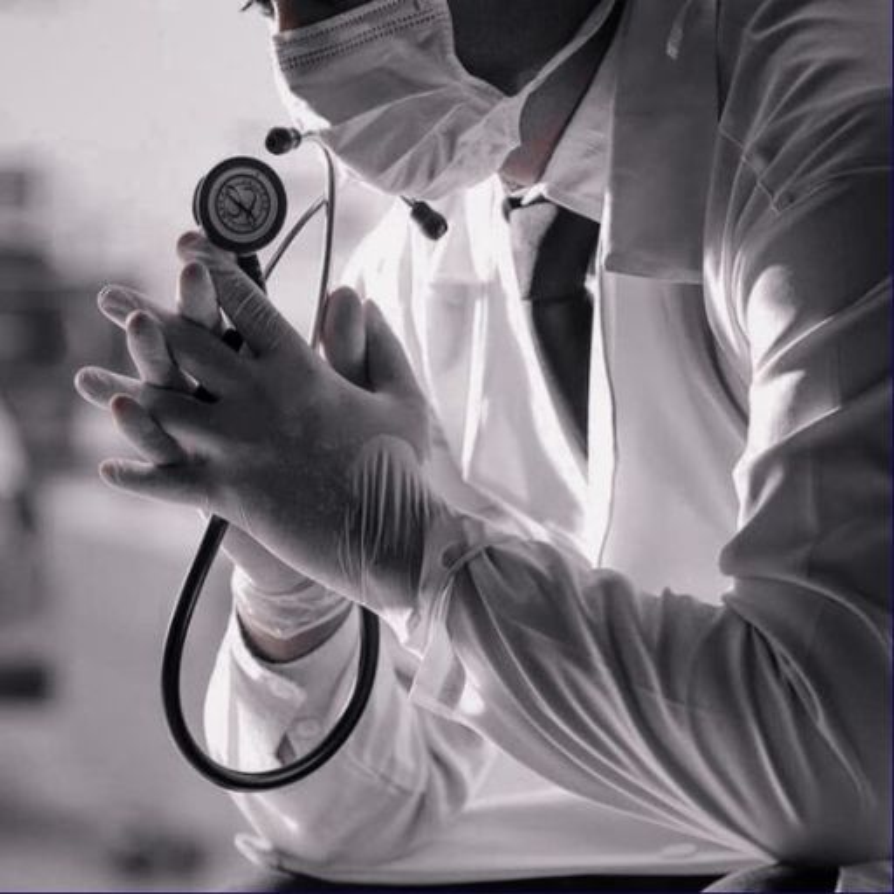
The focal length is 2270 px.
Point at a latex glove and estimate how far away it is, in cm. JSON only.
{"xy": [294, 440], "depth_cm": 99.5}
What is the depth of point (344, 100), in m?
1.105
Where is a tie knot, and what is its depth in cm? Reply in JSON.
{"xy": [550, 250], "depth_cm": 121.9}
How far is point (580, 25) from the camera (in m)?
1.127
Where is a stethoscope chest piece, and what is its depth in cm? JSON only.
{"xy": [241, 205], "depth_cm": 103.5}
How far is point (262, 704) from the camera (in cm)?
115.7
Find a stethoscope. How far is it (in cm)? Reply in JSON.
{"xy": [245, 233], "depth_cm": 103.9}
